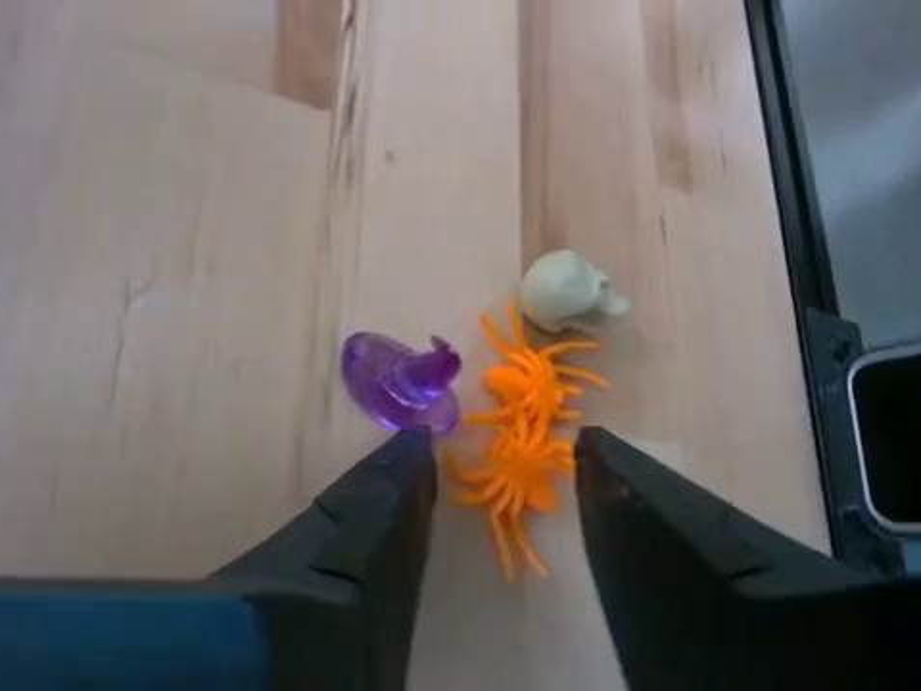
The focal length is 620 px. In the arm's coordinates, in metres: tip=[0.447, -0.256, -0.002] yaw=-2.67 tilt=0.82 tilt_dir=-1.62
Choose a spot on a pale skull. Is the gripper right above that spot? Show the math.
Pale skull: pixel (566, 288)
Spot straight below the gripper: (486, 465)
Error right in the picture ≈ 0.011 m
Error up in the picture ≈ 0.033 m
Picture right, in the arm's axes = (cos(yaw), sin(yaw)) = (cos(-2.67), sin(-2.67)) = (-0.891, -0.454)
Picture up, in the arm's axes = (-sin(yaw), cos(yaw)) = (0.454, -0.891)
Move = error right · picture right + error up · picture up = 0.011 · (-0.891, -0.454) + 0.033 · (0.454, -0.891) = (0.005, -0.034) m
Target = tip + move = (0.447, -0.256) + (0.005, -0.034) = (0.452, -0.290) m
Length of the move = √(0.005² + (-0.034)²) = 0.034 m
Lined up (within 0.02 m)? 0.034 ≥ 0.02, so no
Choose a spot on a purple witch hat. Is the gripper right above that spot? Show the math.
Purple witch hat: pixel (403, 377)
Spot straight below the gripper: (486, 465)
Error right in the picture ≈ -0.019 m
Error up in the picture ≈ 0.013 m
Picture right, in the arm's axes = (cos(yaw), sin(yaw)) = (cos(-2.67), sin(-2.67)) = (-0.891, -0.454)
Picture up, in the arm's axes = (-sin(yaw), cos(yaw)) = (0.454, -0.891)
Move = error right · picture right + error up · picture up = -0.019 · (-0.891, -0.454) + 0.013 · (0.454, -0.891) = (0.023, -0.003) m
Target = tip + move = (0.447, -0.256) + (0.023, -0.003) = (0.470, -0.259) m
Length of the move = √(0.023² + (-0.003)²) = 0.023 m
Lined up (within 0.02 m)? 0.023 ≥ 0.02, so no
